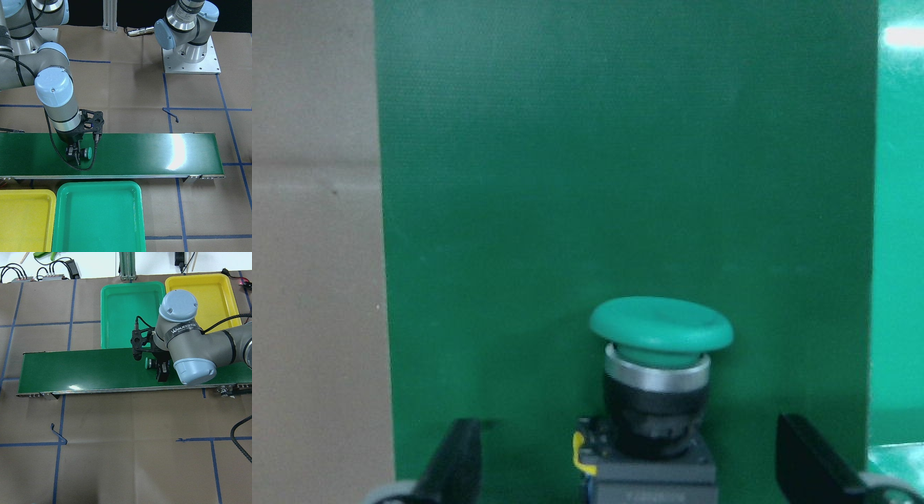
> I want to know how far pixel (x=861, y=325) is from the green button seen at (x=661, y=348). Round it. Answer in a sentence.
A straight line from pixel (x=861, y=325) to the green button seen at (x=661, y=348) would be 7 cm long.
> Measure pixel (x=753, y=438) to pixel (x=809, y=412), straight line. Round it. Answer in a sentence.
Pixel (x=753, y=438) and pixel (x=809, y=412) are 2 cm apart.
> Guess how far the green button seen at (x=661, y=348) is from the lens. Round it. Answer in a sentence.
Looking through the camera, the green button seen at (x=661, y=348) is about 13 cm away.
